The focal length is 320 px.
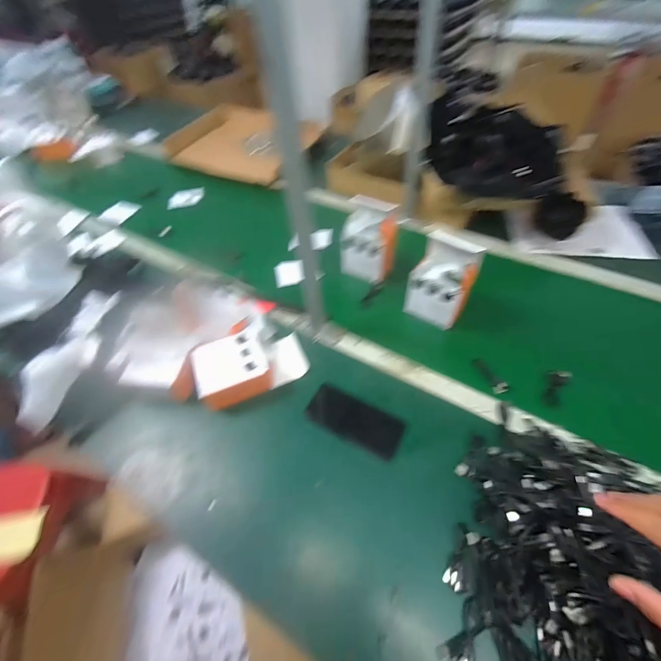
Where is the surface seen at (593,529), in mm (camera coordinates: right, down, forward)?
(314, 237, 387)

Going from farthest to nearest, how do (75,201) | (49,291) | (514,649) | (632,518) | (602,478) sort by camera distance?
(75,201) > (49,291) > (602,478) > (514,649) > (632,518)

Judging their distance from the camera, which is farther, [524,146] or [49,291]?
[524,146]

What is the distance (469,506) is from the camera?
0.459 m

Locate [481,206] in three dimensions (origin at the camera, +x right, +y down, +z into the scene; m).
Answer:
(0.356, -0.289, 0.761)

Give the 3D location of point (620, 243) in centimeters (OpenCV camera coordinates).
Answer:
(69.3, -20.7, 77.3)

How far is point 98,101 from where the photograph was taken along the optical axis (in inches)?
52.64

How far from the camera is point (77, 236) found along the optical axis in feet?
2.639

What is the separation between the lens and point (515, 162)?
31.35 inches

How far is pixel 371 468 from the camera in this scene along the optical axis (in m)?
0.506

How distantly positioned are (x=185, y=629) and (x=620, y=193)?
1634mm

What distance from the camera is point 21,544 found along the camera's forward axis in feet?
2.246

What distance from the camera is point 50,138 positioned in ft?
3.720

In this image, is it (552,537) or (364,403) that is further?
(364,403)

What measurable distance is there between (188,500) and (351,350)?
35.2 centimetres

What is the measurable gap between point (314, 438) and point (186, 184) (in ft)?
3.170

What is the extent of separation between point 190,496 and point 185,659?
2.272ft

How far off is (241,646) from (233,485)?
0.678 m

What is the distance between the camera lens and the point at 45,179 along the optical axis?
1.142 meters

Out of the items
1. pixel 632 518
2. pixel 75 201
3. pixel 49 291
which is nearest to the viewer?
pixel 632 518

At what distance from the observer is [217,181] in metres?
1.084

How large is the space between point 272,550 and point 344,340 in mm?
358
